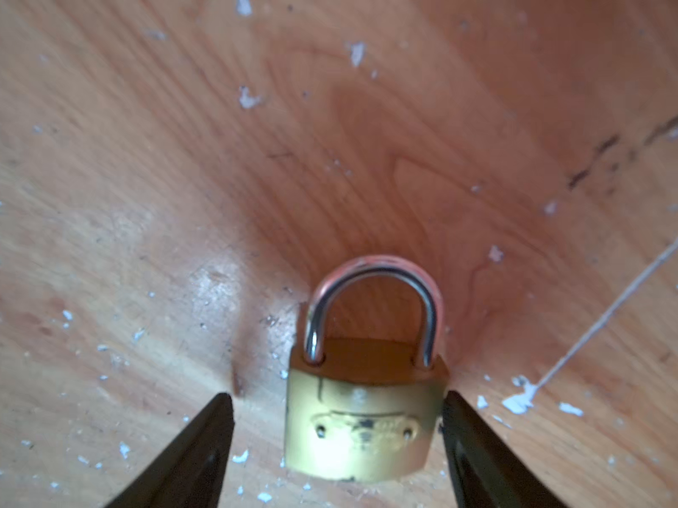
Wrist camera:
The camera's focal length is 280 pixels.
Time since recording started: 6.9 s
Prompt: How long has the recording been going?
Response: 6.9 seconds

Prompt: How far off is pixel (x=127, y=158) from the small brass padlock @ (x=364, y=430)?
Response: About 0.096 meters.

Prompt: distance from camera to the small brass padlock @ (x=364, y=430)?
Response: About 0.084 meters.

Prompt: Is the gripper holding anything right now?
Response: Nothing clearly; its fingers are either side of the padlock.

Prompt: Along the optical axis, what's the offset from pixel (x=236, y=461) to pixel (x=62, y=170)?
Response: About -0.042 meters.

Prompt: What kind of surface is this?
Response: It is a glossy, reddish-brown wooden surface with visible grain and white flecks.

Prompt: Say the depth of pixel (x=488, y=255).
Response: About 0.086 meters.

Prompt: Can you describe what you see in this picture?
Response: A brass-coloured padlock with a shiny metal shackle lies on a worn wooden surface. Two dark gripper fingers reach in from the bottom edge, one on each side of the lock. White flecks, a pale line and a few dark marks are scattered over the wood.

